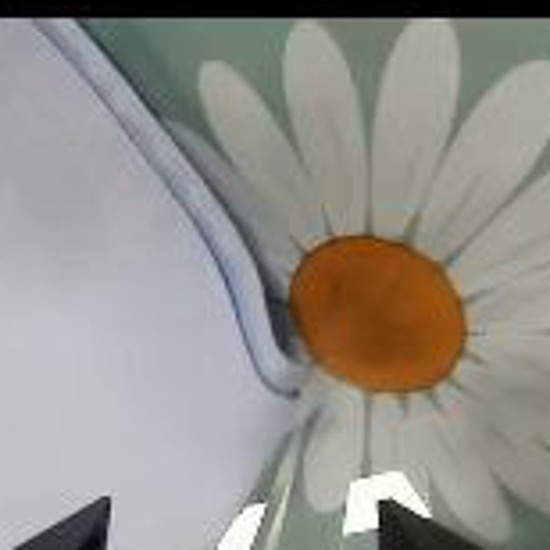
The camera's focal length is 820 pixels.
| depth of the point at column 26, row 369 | 251 millimetres |
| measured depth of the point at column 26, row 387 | 254 millimetres |
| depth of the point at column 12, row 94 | 207 millimetres |
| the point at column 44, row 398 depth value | 253 millimetres |
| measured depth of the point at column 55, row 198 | 216 millimetres |
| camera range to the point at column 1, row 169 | 219 millimetres |
